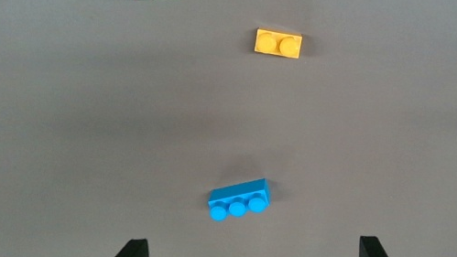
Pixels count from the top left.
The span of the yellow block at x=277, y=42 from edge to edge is 0.031 meters.
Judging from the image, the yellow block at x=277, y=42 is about 0.062 meters long.
